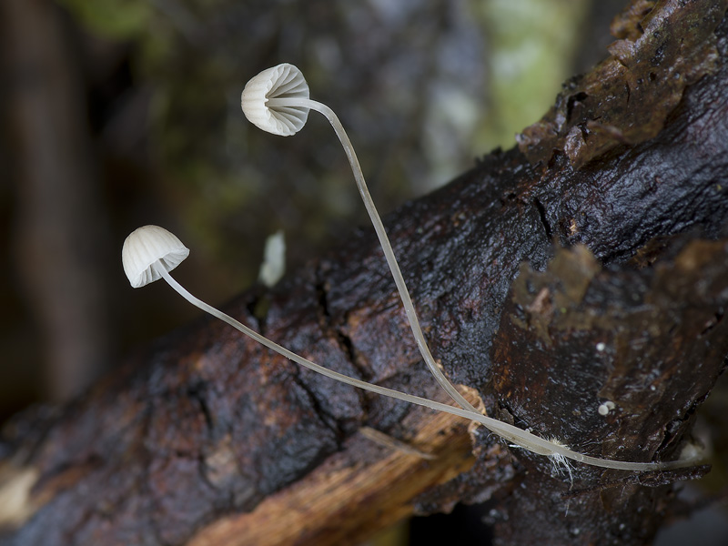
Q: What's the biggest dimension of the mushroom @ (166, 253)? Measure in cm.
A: 5.0 centimetres.
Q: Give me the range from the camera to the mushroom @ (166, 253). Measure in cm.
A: 8.2 centimetres.
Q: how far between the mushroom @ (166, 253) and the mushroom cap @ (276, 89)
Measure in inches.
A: 0.7 inches.
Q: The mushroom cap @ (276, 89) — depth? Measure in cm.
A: 8.6 centimetres.
